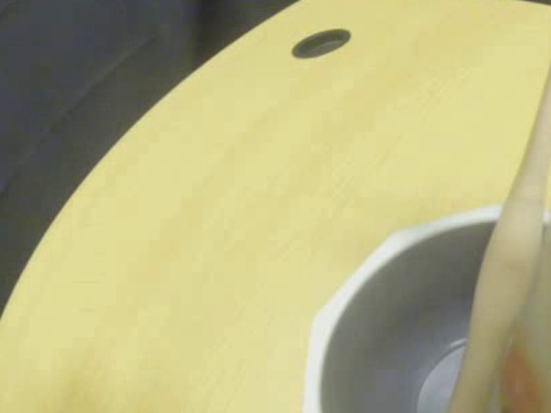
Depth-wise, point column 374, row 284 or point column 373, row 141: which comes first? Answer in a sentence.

The closer one is point column 374, row 284.

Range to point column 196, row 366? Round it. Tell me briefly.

Roughly 23 cm from the viewpoint.

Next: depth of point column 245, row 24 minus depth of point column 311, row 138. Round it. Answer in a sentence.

Point column 245, row 24 is farther by 43 cm.

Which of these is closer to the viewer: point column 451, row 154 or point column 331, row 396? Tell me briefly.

Point column 331, row 396.

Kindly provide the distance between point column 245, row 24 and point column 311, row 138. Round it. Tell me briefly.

Approximately 54 cm.

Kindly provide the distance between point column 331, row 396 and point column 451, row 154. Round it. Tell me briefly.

Approximately 20 cm.

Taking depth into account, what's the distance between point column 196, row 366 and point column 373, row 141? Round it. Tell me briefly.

Straight line: 18 cm.

